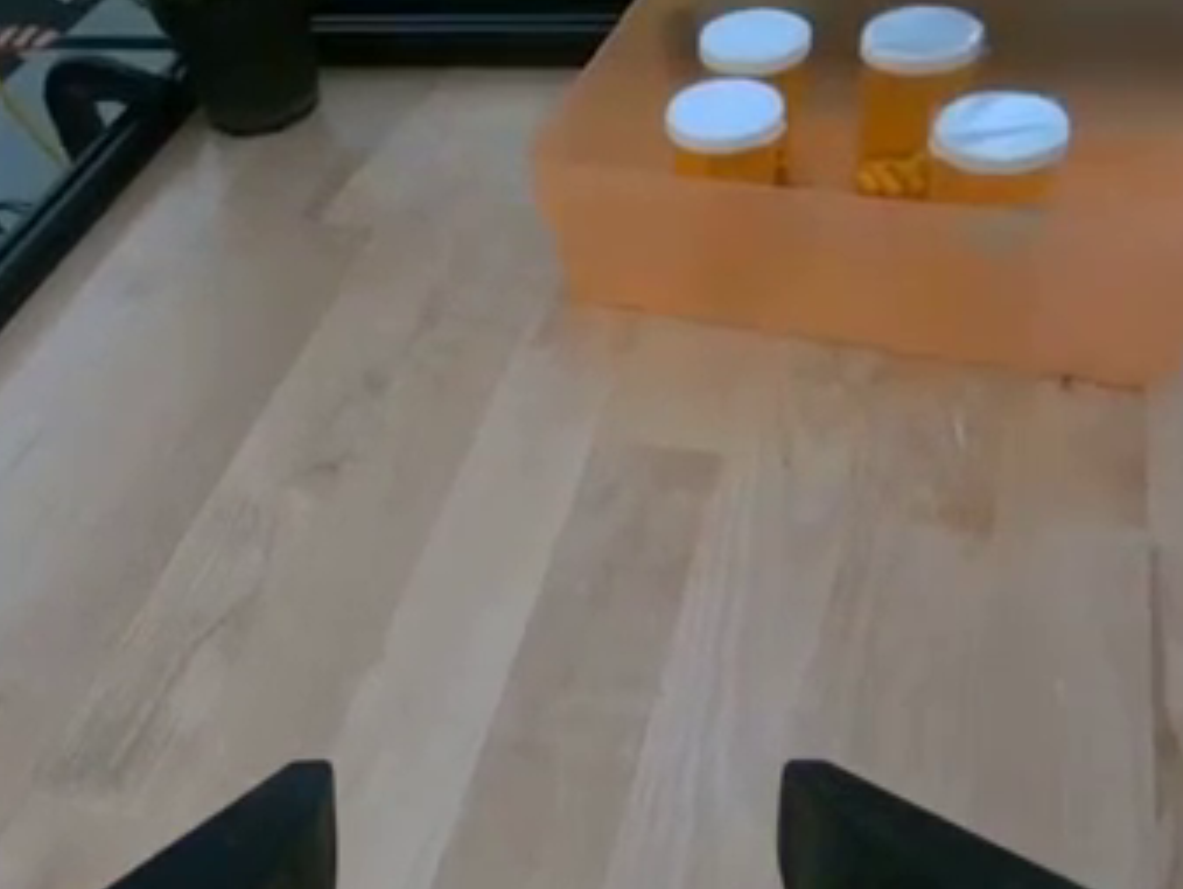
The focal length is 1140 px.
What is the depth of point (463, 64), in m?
0.63
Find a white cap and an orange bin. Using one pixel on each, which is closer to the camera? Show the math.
White cap: pixel (922, 36), depth ≈ 44.7 cm
Orange bin: pixel (1069, 288), depth ≈ 38.1 cm
Depths: 38.1 < 44.7
Closer: orange bin
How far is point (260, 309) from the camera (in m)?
0.52
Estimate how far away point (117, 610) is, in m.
0.41
